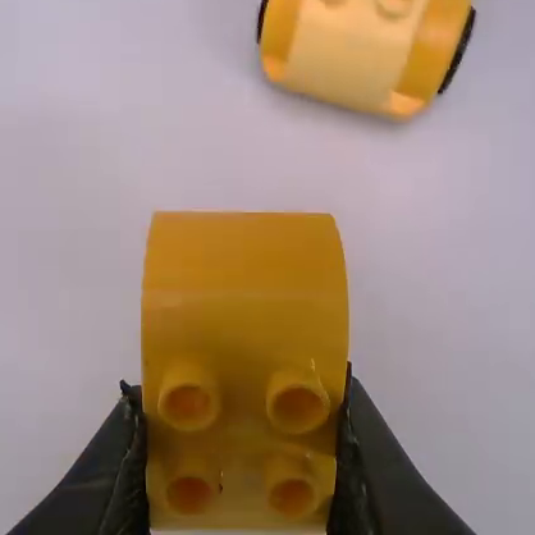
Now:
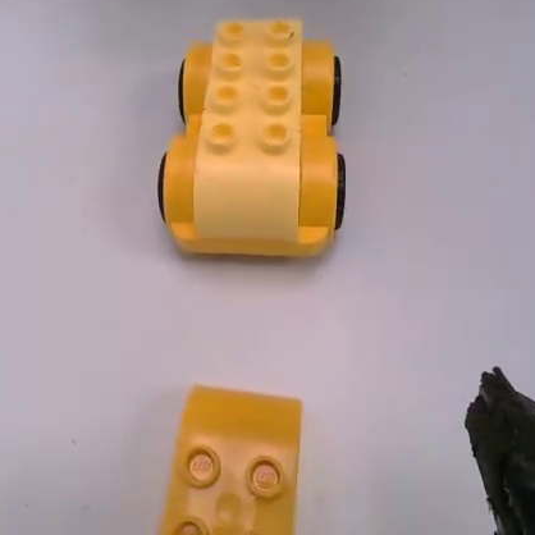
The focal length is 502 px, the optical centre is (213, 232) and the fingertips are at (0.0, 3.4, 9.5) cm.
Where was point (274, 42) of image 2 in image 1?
out of view
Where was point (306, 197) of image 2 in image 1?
[412, 67]
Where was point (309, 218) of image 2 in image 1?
[408, 87]
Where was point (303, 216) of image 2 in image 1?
[402, 86]
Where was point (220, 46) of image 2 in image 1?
out of view
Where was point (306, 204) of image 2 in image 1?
[410, 74]
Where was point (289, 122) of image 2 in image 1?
out of view
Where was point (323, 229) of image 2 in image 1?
[419, 102]
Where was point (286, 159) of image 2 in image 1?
[400, 27]
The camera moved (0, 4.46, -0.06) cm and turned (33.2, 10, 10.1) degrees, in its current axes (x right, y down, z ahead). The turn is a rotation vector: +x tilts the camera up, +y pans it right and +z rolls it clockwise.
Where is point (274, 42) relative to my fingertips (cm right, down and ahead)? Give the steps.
Match in image 1: out of view, so can't triangulate
Depth by eye ≈ 17.3 cm
Right of the camera = (x - centre x) · depth / focal length = (274 - 213) · 17.3 / 502 = 2.1 cm
Down from the camera = (y - centre y) · depth / focal length = (42 - 232) · 17.3 / 502 = -6.5 cm
From the fingertips = (right, down, depth) - fingertips = (2.1, -6.5, 17.3) - (0.0, 3.4, 9.5) = (2.1, -9.9, 7.8) cm
Between the fingers? no
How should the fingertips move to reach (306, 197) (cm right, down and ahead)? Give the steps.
Match in image 1: (412, 67)
Lens distortion: small
Without the rotation = (412, 67) rotated by (-33.2, -10, -10.1) degrees = (306, 344)
Parallax in y = 344 - 197 = 147 px
Pixels from centre = 344 - 232 = 112 px
Depth = (focal length · move down - pixels from centre · move ahead) / parallax = (502 · 4.46 - 112 · (-0.06)) / 147 = (2238.92 - (-6.72)) / 147 = 2245.64 / 147 = 15.3 cm
Right of the camera = (x - centre x) · depth / focal length = (306 - 213) · 15.3 / 502 = 2.8 cm
Down from the camera = (y - centre y) · depth / focal length = (197 - 232) · 15.3 / 502 = -1.1 cm
From the fingertips = (right, down, depth) - fingertips = (2.8, -1.1, 15.3) - (0.0, 3.4, 9.5) = (2.8, -4.5, 5.8) cm
Between the fingers? no
